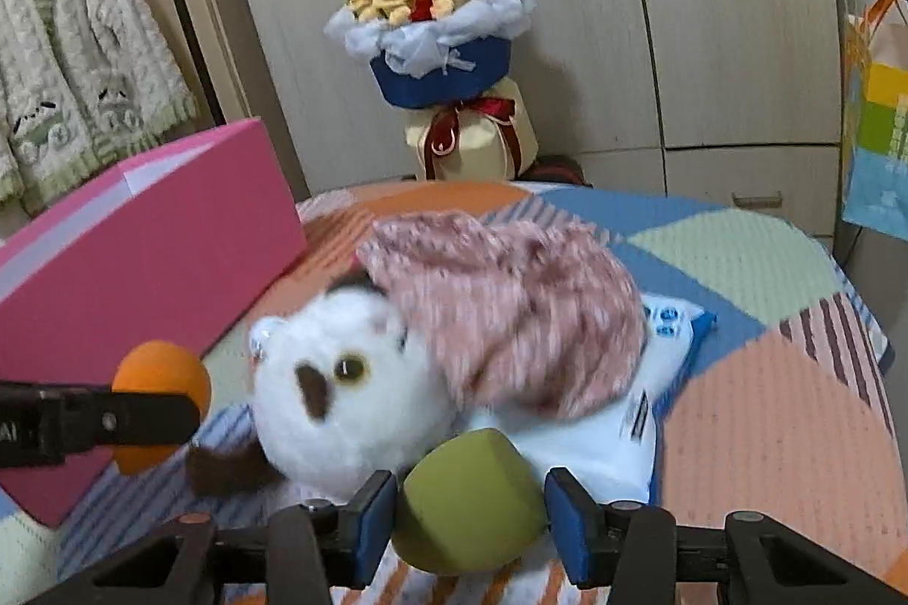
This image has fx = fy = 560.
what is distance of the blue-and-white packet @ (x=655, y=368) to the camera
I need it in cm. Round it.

20 cm

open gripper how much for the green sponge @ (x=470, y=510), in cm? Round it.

4 cm

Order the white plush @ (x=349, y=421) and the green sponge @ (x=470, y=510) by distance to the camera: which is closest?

The green sponge

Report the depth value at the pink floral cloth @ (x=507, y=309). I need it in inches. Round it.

7 in

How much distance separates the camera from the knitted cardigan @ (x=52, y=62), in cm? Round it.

74 cm

